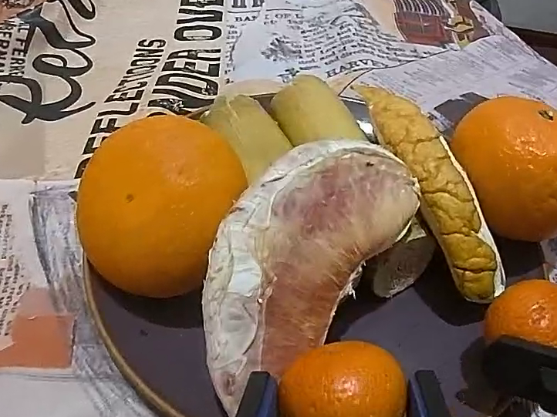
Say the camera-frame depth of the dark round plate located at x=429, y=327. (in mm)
188 mm
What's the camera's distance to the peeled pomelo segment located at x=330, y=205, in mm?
147 mm
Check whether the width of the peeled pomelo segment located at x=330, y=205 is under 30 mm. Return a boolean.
false
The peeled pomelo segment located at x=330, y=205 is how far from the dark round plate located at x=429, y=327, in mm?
71 mm
